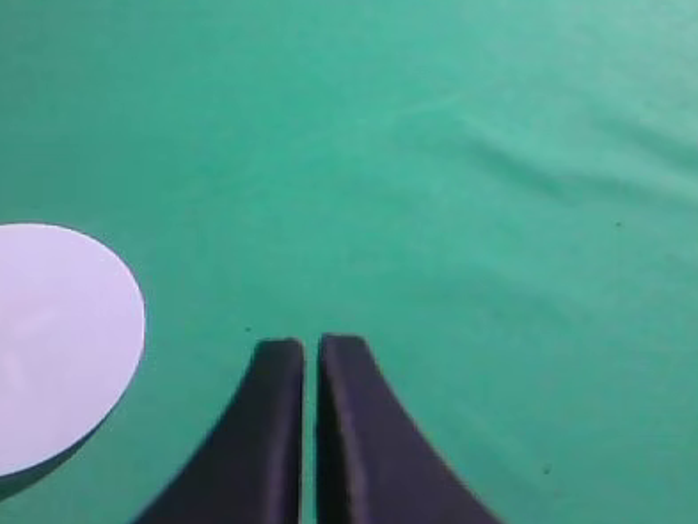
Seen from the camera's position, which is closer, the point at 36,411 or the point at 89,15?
the point at 36,411

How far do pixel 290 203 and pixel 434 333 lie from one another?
0.09 meters

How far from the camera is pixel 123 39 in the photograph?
0.48 meters

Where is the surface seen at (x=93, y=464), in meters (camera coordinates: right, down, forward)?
(-0.095, 0.075, 0.331)

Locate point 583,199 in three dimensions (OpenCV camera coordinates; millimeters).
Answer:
(101, -27, 383)

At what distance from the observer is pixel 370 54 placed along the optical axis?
1.481 ft

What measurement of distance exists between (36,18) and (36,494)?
11.51 inches

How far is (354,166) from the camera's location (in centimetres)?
40.6

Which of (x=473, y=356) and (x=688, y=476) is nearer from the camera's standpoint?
(x=688, y=476)

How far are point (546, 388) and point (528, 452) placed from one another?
26 millimetres

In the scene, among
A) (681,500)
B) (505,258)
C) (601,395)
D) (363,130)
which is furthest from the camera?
(363,130)

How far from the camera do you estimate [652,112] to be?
0.41 m

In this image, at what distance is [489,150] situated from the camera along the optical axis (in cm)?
40.4

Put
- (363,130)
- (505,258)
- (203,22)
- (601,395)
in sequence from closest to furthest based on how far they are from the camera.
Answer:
(601,395) → (505,258) → (363,130) → (203,22)

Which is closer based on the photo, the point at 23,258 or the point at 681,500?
the point at 681,500

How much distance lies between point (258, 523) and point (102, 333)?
299 mm

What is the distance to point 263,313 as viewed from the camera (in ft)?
1.19

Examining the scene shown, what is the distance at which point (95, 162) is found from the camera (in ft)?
1.39

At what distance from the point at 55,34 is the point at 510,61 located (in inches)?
10.07

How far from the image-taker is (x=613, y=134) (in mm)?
403

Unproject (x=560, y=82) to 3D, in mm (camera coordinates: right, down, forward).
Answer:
(102, -87, 425)

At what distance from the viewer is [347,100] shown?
0.43 meters

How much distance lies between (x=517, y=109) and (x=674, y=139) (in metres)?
0.07
